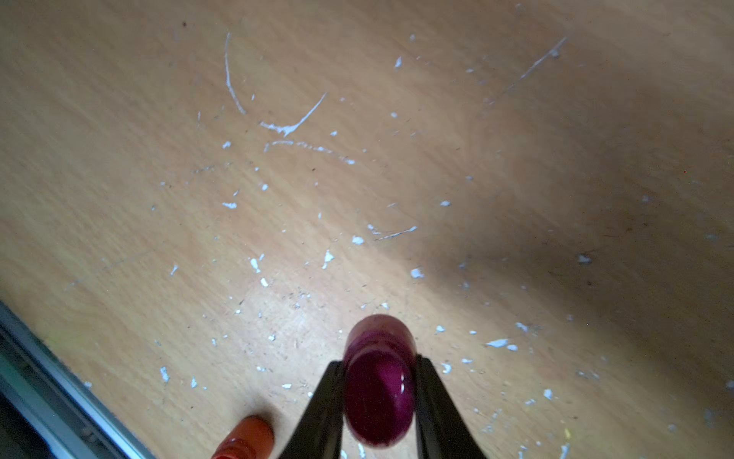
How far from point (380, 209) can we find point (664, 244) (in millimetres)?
198

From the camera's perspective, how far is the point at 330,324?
194mm

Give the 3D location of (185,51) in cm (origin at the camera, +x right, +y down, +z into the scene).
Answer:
(-15.4, -13.6, 21.3)

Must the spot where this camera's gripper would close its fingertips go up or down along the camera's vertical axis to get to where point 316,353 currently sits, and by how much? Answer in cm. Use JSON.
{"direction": "down", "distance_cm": 3.9}

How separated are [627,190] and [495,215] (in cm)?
9.1

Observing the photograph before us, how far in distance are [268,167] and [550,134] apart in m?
0.212

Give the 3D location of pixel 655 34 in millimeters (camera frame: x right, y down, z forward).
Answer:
(202, -128, 182)

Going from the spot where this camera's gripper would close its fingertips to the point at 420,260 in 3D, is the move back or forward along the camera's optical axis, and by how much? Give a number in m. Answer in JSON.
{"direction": "forward", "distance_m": 0.095}

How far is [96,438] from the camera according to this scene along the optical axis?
0.727 feet

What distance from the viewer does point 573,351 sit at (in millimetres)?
179

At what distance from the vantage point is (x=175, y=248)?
20.7 centimetres

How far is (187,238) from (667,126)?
364 mm

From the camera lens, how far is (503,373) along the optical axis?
0.599 feet

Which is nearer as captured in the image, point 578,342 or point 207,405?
point 578,342

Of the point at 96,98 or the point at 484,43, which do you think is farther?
the point at 96,98

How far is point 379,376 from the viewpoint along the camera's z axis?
0.270ft

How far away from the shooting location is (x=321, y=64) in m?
0.202

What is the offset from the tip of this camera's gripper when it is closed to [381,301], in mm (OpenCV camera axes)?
(7, 1, 96)

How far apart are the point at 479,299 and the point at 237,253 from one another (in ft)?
0.612

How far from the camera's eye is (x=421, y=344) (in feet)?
0.616

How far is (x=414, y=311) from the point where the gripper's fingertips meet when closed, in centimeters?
9.9

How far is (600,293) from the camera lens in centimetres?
17.9

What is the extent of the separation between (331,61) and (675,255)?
27.9 centimetres

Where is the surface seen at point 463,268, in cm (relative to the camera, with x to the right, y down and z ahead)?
(6.7, 2.8, 18.7)
